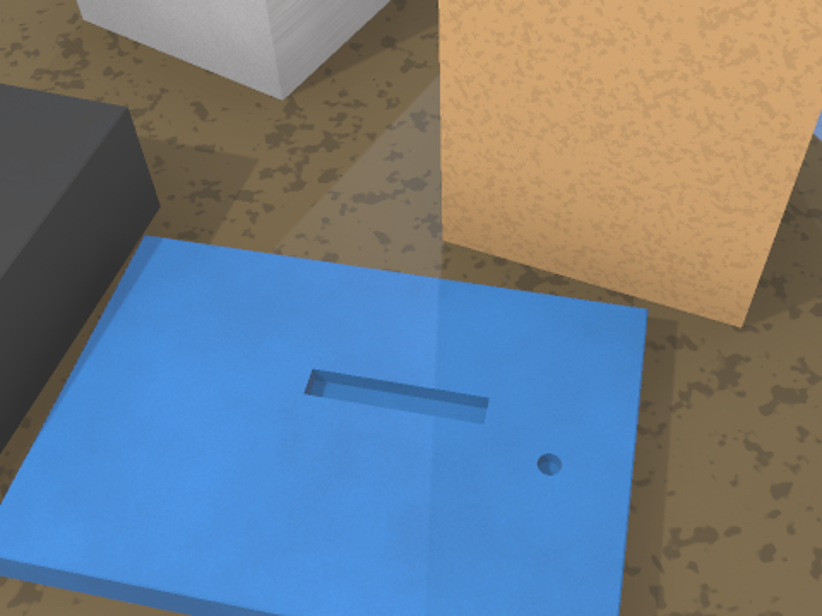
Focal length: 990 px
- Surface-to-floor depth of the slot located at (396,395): 0.6 centimeters
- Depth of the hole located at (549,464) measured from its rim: 0.4 centimeters
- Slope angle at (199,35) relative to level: 90°
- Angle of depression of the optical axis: 51°
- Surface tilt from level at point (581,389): 0°
